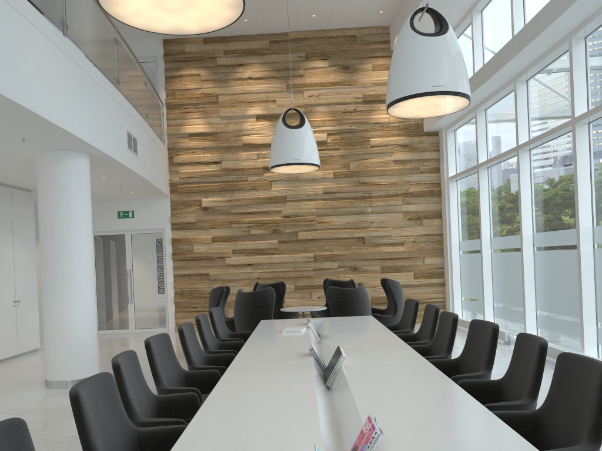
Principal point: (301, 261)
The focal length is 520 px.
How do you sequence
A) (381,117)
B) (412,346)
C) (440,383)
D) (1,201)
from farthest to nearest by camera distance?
(381,117)
(1,201)
(412,346)
(440,383)

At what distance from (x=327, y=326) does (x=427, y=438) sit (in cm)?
390

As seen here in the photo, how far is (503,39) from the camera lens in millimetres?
8951

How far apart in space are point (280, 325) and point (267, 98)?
7024 millimetres

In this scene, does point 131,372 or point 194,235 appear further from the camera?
point 194,235

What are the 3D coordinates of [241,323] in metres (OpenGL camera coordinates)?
(-0.86, -0.90, -7.63)

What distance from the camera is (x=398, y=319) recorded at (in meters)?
8.69

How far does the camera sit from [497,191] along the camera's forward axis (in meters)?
9.43

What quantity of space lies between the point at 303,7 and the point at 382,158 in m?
3.55

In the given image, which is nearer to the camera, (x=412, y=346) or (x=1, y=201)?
(x=412, y=346)

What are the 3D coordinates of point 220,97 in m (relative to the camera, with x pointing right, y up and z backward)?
(-1.83, 3.75, -11.87)

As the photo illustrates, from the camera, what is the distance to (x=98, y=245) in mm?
12128

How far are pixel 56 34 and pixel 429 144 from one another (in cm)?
813

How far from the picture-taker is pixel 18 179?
29.1ft

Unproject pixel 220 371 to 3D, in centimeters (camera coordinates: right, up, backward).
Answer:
(-71, -97, -460)

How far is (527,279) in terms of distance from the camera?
27.0ft

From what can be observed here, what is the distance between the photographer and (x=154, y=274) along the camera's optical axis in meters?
12.1

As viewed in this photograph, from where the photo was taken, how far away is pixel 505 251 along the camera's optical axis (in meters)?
9.23

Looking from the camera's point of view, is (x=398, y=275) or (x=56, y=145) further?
(x=398, y=275)

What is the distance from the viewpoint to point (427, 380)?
3.27m

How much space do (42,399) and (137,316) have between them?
19.4ft

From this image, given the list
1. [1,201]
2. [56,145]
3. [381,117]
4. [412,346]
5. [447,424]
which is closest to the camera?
[447,424]

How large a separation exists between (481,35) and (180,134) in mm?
6624
